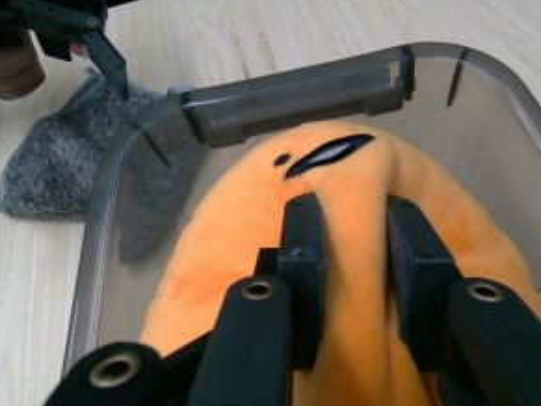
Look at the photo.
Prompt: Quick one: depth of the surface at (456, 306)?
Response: Around 7 centimetres.

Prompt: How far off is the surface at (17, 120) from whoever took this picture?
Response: Around 39 centimetres.

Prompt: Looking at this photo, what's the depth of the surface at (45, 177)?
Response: Around 29 centimetres.

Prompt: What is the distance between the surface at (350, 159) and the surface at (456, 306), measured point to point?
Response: Around 6 centimetres.

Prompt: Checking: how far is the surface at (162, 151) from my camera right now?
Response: Around 18 centimetres.

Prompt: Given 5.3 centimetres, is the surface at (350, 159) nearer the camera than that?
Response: No.

